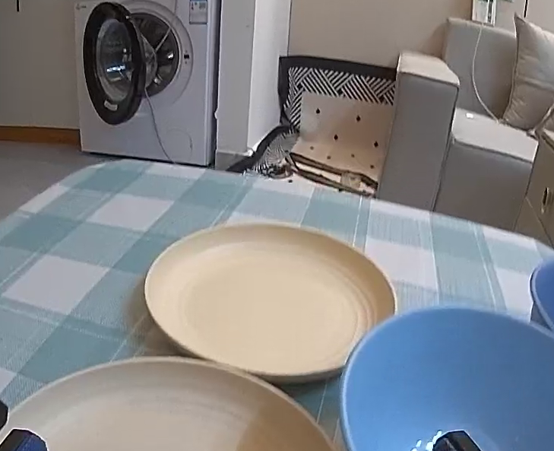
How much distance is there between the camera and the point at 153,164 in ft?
2.103

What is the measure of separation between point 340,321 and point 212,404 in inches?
5.34

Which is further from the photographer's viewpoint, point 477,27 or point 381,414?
point 477,27

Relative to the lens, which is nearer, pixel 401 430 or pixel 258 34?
pixel 401 430

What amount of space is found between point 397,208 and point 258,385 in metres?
0.375

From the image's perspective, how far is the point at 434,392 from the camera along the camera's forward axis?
0.817ft

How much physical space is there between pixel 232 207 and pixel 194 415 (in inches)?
12.16

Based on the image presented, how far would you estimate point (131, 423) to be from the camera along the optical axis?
24.9 centimetres

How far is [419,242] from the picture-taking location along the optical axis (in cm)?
50.7

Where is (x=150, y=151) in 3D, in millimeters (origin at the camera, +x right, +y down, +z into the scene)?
(-510, -312, 1847)

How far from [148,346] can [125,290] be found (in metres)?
0.076

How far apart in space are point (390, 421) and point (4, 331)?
0.295 meters

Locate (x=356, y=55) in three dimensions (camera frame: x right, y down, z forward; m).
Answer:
(0.366, -0.788, 2.024)

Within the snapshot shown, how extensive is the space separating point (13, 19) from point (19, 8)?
70mm

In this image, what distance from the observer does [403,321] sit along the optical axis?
240 millimetres

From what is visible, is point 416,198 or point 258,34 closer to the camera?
point 416,198

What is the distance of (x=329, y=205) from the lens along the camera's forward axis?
1.855 feet

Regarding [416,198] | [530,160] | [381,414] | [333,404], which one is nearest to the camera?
[381,414]

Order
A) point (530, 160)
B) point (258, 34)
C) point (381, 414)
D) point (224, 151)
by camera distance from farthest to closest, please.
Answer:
point (224, 151) > point (258, 34) > point (530, 160) > point (381, 414)

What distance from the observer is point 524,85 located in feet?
5.216

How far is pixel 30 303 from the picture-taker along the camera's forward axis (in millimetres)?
352

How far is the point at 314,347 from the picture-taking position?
334 mm

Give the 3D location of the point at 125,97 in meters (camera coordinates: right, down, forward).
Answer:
(-0.528, -0.471, 1.564)
